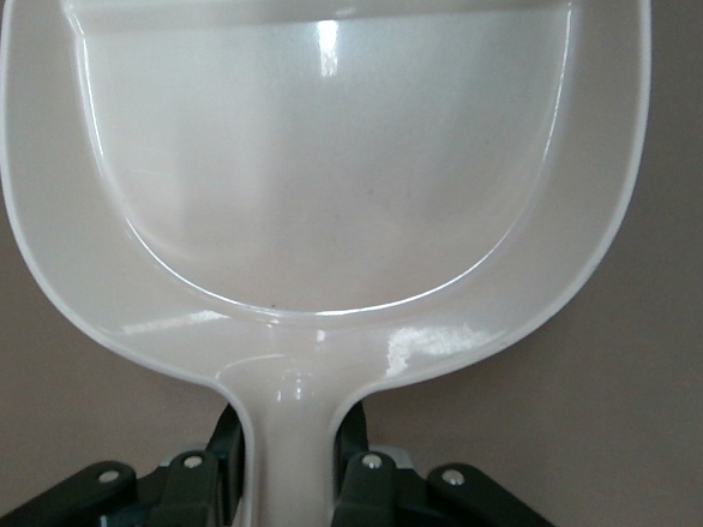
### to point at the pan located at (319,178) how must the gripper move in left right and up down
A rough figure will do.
Right 1 cm, up 10 cm

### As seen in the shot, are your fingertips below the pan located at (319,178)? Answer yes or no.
Yes

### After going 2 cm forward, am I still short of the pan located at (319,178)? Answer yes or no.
Yes

